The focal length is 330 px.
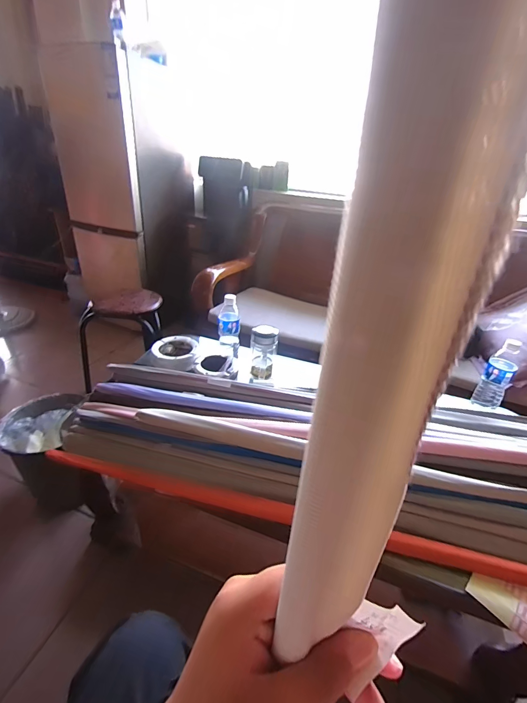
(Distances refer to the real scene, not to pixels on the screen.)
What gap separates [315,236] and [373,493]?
7.013 ft

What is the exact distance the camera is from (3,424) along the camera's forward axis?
0.988m

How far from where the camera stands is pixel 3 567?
96.0cm

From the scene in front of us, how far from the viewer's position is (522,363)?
3.948ft

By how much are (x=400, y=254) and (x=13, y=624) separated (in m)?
1.243

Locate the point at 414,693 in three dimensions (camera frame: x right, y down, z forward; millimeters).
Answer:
(346, 785, 759)

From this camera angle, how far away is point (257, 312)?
5.178ft

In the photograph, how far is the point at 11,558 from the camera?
979 millimetres

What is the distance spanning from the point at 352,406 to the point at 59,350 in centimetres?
210.3

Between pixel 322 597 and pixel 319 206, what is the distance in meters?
2.163

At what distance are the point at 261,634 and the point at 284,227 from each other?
2047mm

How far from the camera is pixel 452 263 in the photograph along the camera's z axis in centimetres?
7.0

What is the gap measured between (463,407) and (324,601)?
93.9 cm

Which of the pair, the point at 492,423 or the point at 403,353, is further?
the point at 492,423

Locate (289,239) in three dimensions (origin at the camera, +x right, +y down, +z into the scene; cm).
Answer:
(16.5, -69.8, 205.3)

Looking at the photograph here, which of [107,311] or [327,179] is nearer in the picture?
[107,311]

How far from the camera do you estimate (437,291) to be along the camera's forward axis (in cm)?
7.3

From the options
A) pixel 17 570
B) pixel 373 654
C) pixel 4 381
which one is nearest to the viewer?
pixel 373 654

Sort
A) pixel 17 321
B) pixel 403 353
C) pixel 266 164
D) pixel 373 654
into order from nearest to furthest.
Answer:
1. pixel 403 353
2. pixel 373 654
3. pixel 266 164
4. pixel 17 321

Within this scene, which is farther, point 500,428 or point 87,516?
point 87,516

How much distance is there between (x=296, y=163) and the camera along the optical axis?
6.266 feet

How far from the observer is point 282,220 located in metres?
1.972

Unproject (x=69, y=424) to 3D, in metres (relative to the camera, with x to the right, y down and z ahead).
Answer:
(-0.458, 0.172, 0.780)
